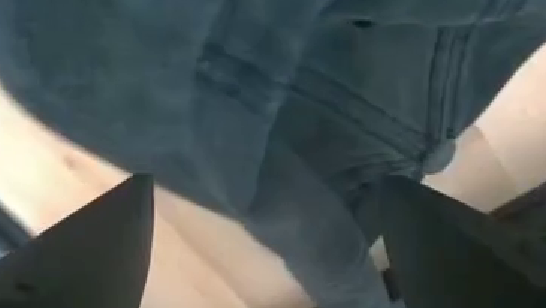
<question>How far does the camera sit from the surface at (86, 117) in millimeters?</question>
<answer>About 206 millimetres</answer>
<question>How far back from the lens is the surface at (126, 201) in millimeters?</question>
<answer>About 85 millimetres</answer>
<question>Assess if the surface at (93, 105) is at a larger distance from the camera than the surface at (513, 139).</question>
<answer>No</answer>
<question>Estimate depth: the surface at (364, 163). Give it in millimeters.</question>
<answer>About 210 millimetres</answer>
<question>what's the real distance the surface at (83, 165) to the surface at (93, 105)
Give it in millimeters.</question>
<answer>About 49 millimetres</answer>
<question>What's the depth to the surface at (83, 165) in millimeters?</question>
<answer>About 238 millimetres</answer>
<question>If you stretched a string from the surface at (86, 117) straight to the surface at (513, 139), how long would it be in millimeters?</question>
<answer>About 208 millimetres</answer>
